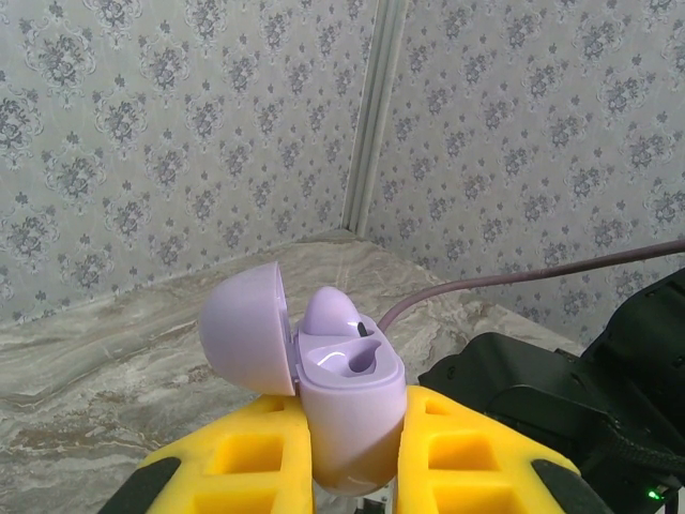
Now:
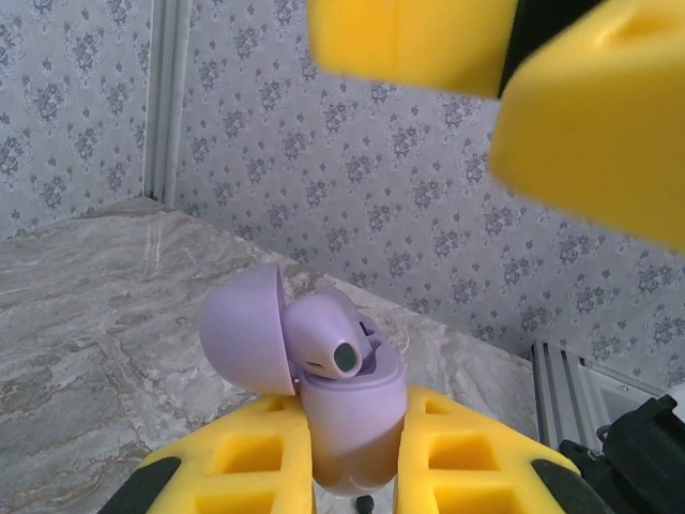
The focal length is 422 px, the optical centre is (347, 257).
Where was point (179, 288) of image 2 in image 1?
[371, 302]
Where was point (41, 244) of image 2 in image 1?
[274, 259]
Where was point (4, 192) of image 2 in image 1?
[255, 220]
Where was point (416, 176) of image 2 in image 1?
[597, 215]
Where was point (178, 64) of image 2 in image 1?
[379, 122]
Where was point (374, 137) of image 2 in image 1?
[553, 178]
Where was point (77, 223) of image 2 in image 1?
[296, 246]
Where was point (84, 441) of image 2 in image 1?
hidden
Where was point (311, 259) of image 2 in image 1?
[483, 291]
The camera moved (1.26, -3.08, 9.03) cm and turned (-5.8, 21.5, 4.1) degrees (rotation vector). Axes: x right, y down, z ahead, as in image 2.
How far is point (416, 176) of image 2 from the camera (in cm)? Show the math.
Same point in image 1: (597, 215)
Lens distortion: small
Corrected for the turn = (597, 215) rotated by (5.8, -21.5, -4.1) degrees = (413, 169)
Parallax in y = 169 - 176 = -7 px, too small to triangulate
Depth ≈ 65.3 cm
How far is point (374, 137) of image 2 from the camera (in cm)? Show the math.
Same point in image 1: (553, 178)
Lens distortion: small
Corrected for the turn = (553, 178) rotated by (5.8, -21.5, -4.1) degrees = (376, 134)
Parallax in y = 134 - 137 = -3 px, too small to triangulate
Depth ≈ 65.3 cm
